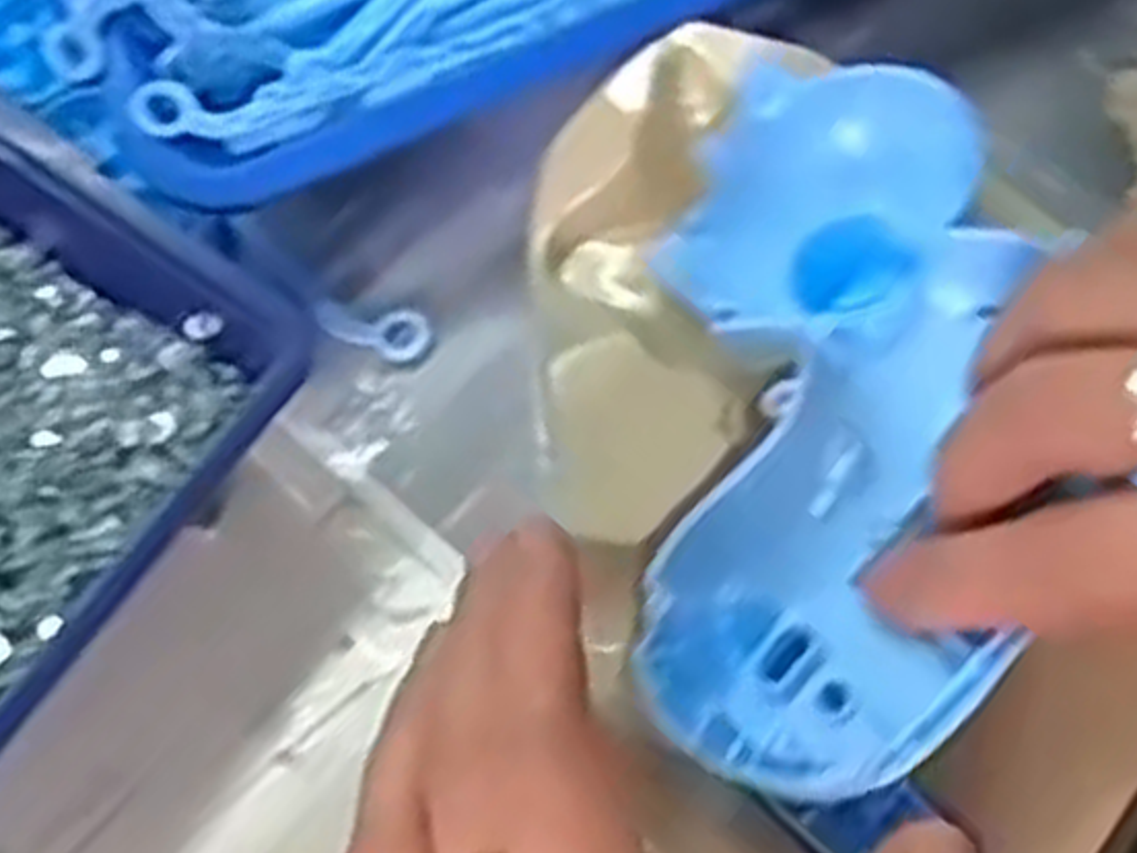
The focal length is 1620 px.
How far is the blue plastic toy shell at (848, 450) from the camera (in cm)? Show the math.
Edges: (857, 64), (821, 806)
True size ≈ 15.2 cm
Size in the image = sqrt((857 - 821)^2 + (806 - 64)^2) = 743 px
Depth = focal length * true size / size in the image = 1620 * 15.2 / 743 = 33.1 cm
